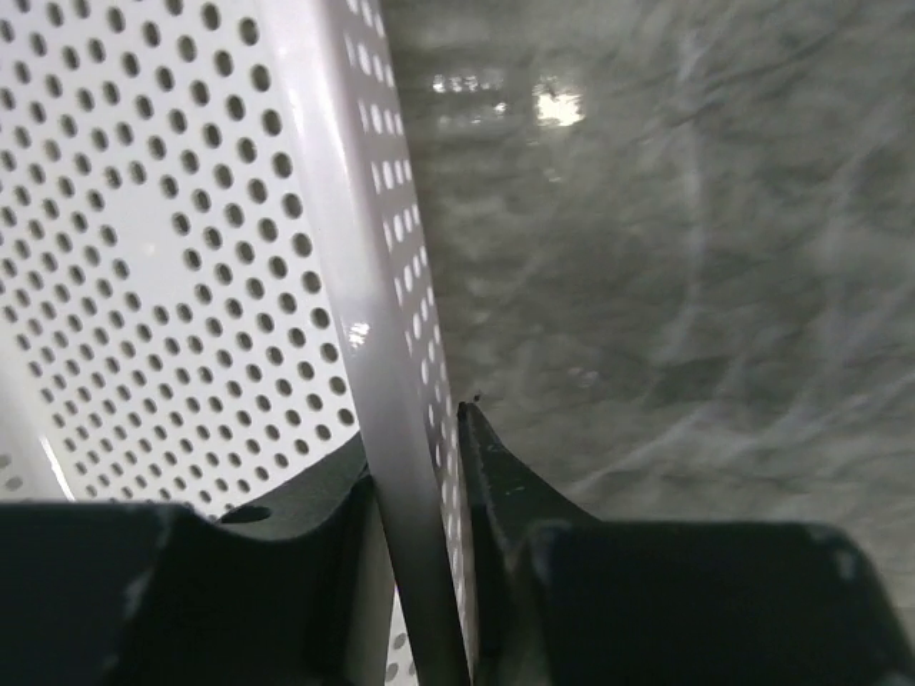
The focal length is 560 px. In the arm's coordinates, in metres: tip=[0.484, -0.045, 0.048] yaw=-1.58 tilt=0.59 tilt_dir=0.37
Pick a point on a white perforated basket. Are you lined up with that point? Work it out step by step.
White perforated basket: at (173, 370)
Going straight down, the gripper lands at: (462, 368)
Gap right in the image ≈ -0.100 m
Gap up in the image ≈ -0.007 m
Image right, in the arm's axes = (cos(yaw), sin(yaw)) = (cos(-1.58), sin(-1.58)) = (-0.009, -1.000)
Image up, in the arm's axes = (-sin(yaw), cos(yaw)) = (1.000, -0.009)
Move = gap right * image right + gap up * image up = -0.100 * (-0.009, -1.000) + (-0.007) * (1.000, -0.009) = (-0.006, 0.100) m
Goal = tip + move = (0.484, -0.045) + (-0.006, 0.100) = (0.478, 0.055) m
Distance to move = sqrt((-0.006)^2 + 0.100^2) = 0.100 m
Lined up (within 0.02 m)? 0.100 >= 0.02, so no
